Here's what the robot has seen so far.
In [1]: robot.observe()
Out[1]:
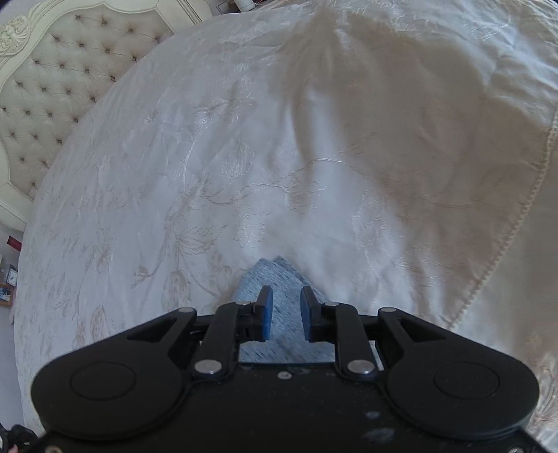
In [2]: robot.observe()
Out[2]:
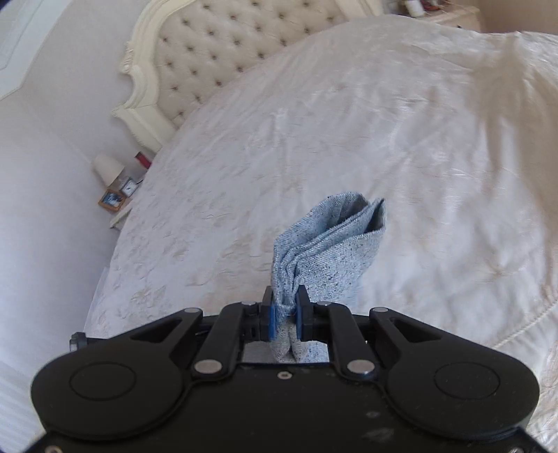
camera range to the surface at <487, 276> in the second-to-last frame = 5.8 in
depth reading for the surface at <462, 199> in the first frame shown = 6.8 in
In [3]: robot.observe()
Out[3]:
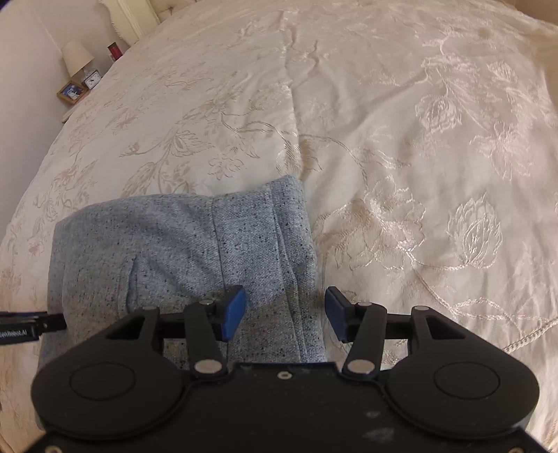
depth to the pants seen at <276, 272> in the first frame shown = 9.0 in
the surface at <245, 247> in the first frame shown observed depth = 10.0 in
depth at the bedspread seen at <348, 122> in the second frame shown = 21.3 in
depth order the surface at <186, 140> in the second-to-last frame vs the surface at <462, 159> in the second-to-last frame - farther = The surface at <186, 140> in the second-to-last frame
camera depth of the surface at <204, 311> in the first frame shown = 9.4 in
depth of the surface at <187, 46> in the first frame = 30.1 in
